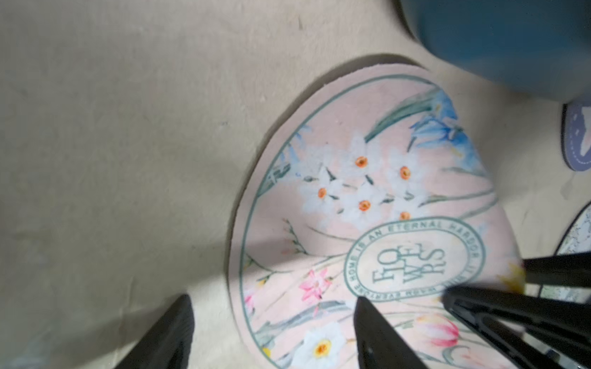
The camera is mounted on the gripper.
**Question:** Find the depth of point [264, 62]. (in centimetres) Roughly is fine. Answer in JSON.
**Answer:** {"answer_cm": 8}

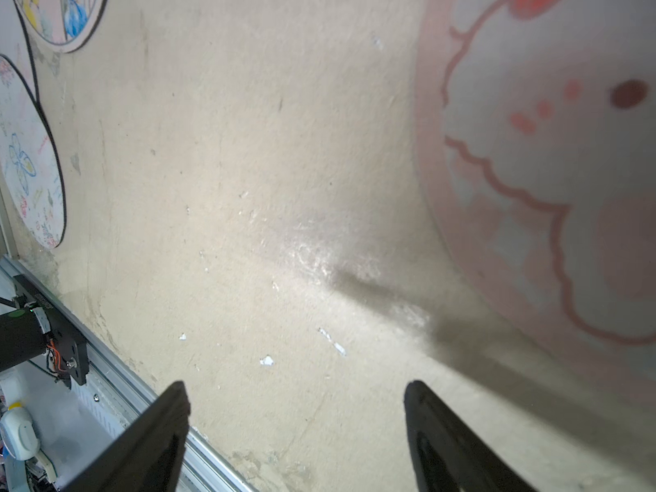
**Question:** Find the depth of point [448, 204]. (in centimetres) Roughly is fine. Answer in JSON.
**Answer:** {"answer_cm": 10}

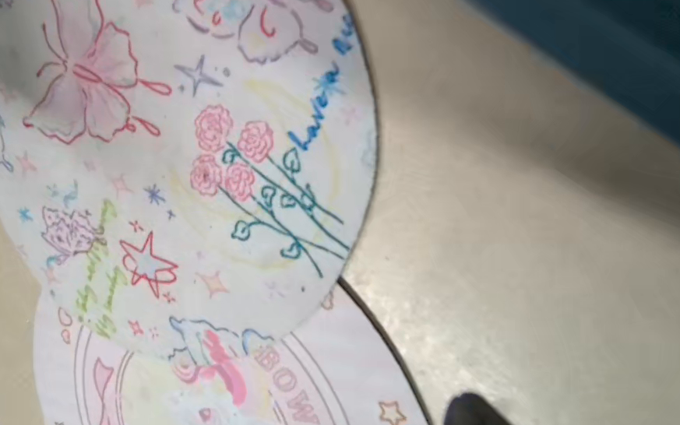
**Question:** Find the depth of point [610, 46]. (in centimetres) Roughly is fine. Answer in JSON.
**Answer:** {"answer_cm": 7}

